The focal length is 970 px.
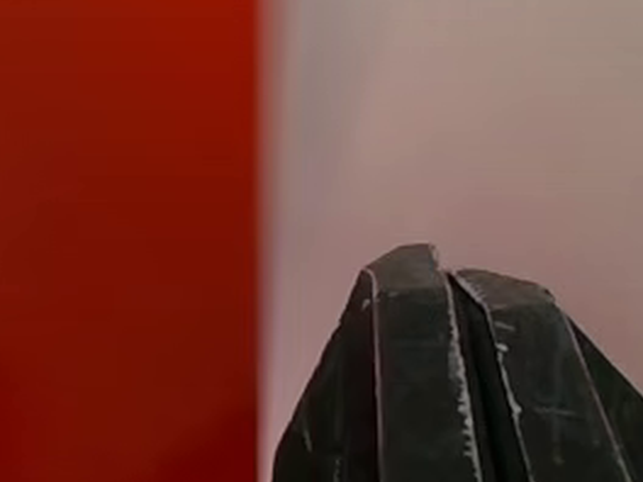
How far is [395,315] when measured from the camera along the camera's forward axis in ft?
0.24

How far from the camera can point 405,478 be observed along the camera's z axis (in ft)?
0.20

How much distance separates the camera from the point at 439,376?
6.8cm

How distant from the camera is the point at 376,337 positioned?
0.07 m

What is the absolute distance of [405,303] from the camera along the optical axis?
7.5 cm

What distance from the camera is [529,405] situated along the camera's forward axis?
68 millimetres

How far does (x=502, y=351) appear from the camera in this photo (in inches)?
2.85
